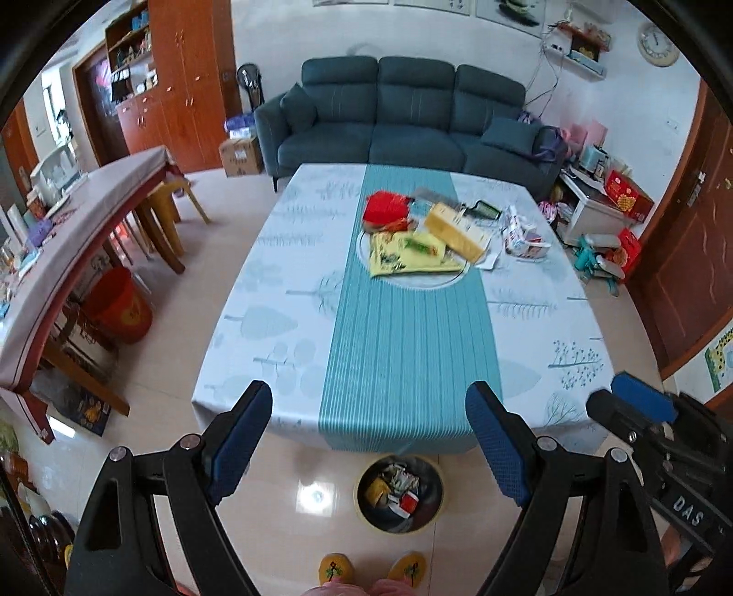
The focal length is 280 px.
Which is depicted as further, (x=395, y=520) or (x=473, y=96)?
(x=473, y=96)

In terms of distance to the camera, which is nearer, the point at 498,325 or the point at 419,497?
the point at 498,325

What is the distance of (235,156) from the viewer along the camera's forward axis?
1.85 m

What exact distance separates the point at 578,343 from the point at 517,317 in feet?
0.41

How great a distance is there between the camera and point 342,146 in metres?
1.47

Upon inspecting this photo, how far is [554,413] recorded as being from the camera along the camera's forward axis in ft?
0.98

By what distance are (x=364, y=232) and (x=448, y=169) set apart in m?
1.31

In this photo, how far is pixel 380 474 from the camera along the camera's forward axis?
76.9cm

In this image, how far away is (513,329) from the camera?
379mm

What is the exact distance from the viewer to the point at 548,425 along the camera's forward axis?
290 mm

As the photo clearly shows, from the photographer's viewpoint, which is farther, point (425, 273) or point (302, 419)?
point (425, 273)

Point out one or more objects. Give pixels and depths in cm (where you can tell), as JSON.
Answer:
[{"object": "yellow box", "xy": [458, 229], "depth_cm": 43.5}, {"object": "yellow-green packet", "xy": [407, 252], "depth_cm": 43.6}, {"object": "round bin", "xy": [400, 494], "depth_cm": 72.8}, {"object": "red packet", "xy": [387, 206], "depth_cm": 47.6}, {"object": "blue sofa", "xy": [403, 114], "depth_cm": 168.9}, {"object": "long side table", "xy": [82, 220]}]

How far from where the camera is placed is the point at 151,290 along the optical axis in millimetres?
1261

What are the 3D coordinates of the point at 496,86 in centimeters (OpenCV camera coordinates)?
(97.1, -165.4, 141.8)

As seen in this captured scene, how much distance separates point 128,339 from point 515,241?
5.138 ft

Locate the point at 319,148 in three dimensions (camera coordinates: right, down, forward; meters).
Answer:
(-0.277, -0.967, 1.477)

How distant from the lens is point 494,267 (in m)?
0.46

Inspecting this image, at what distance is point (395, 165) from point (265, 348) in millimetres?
1501
